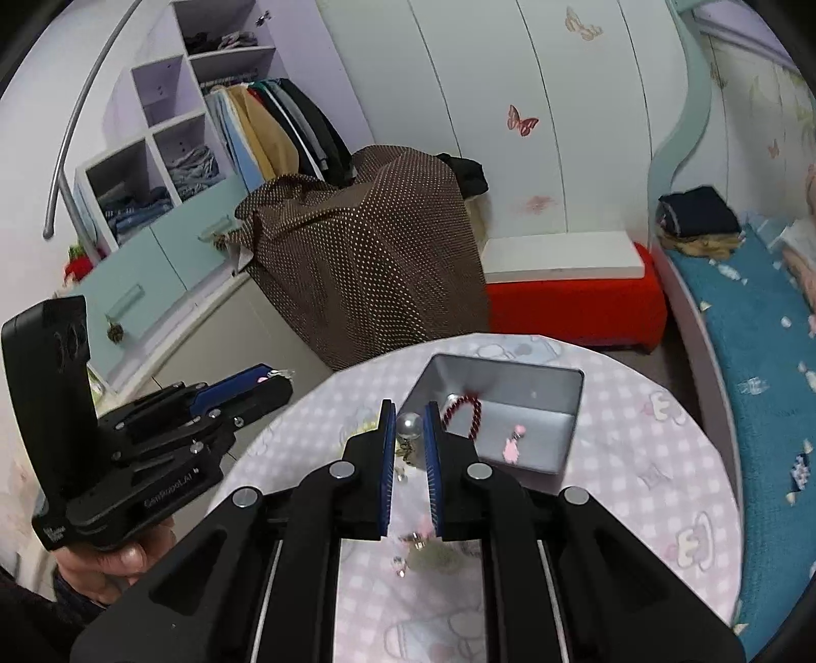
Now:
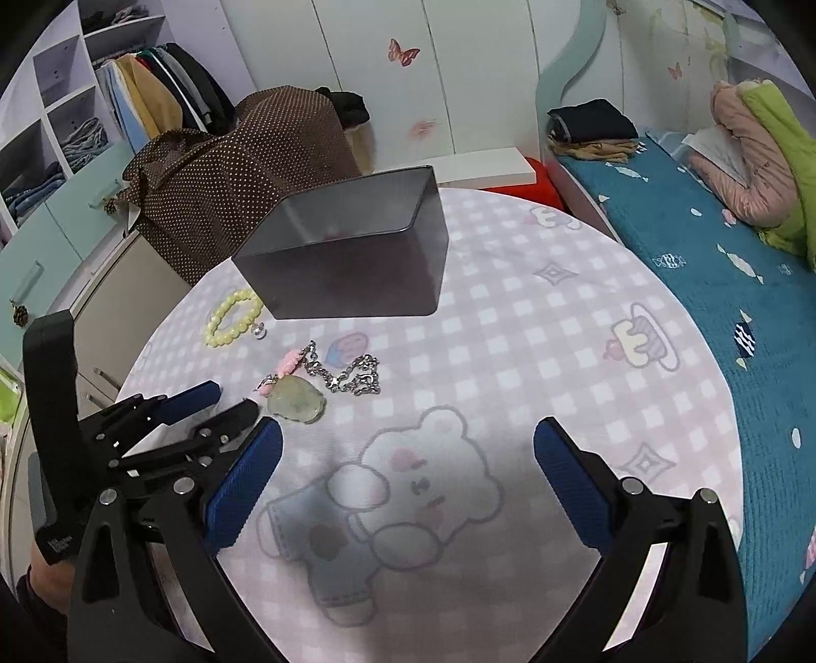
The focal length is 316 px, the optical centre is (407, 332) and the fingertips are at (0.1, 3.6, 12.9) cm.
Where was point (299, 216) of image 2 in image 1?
[448, 371]
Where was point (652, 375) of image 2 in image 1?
[689, 574]
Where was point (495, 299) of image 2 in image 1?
[604, 497]
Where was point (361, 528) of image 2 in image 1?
[467, 649]
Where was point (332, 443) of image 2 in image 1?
[460, 592]
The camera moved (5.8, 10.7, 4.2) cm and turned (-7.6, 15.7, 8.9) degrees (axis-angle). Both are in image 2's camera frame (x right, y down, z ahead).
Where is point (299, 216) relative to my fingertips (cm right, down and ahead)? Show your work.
In image 1: (448, 371)
Lens distortion: too large to triangulate
Depth ≈ 26.9 cm
Right of the camera ≈ -10.2 cm
Down from the camera ≈ -10.8 cm
From the fingertips = (right, down, depth) - fingertips = (-10.2, -10.8, 26.9) - (0.1, 3.6, 12.9) = (-10.3, -14.4, 14.0) cm
Between the fingers? no
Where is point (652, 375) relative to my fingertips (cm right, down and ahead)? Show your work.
In image 1: (689, 574)
Lens distortion: too large to triangulate
Depth ≈ 13.9 cm
Right of the camera ≈ 14.0 cm
Down from the camera ≈ 2.5 cm
From the fingertips = (right, down, depth) - fingertips = (14.0, 2.5, 13.9) - (0.1, 3.6, 12.9) = (13.9, -1.1, 1.0) cm
Between the fingers? no
